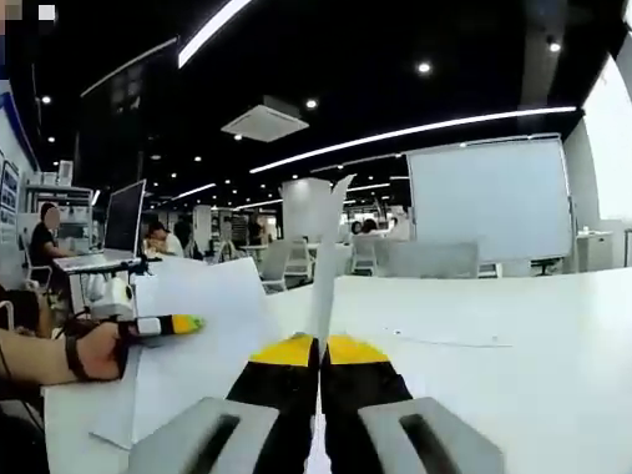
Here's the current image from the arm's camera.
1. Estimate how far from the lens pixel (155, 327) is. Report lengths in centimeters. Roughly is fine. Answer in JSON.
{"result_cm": 30}
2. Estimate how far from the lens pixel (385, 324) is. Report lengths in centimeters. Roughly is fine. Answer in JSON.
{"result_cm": 56}
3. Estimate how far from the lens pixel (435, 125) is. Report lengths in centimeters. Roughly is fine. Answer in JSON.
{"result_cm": 367}
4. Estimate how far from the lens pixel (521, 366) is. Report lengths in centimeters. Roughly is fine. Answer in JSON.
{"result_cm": 26}
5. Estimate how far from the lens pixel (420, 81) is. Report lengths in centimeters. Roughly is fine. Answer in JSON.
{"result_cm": 285}
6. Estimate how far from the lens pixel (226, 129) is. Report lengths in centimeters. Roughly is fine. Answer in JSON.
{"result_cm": 327}
